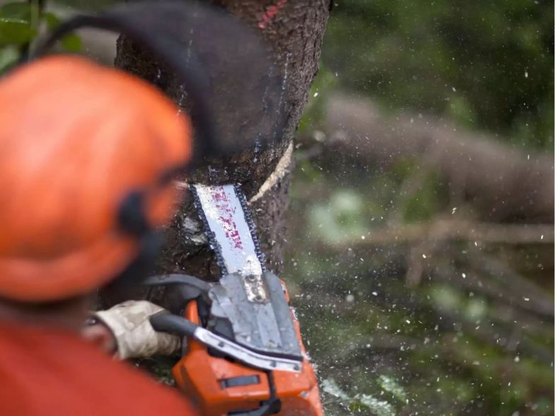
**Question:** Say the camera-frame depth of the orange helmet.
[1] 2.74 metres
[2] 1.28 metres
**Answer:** 2

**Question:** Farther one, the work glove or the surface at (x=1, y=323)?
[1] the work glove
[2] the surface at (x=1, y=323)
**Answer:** 1

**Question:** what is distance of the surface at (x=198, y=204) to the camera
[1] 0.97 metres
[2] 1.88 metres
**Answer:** 2

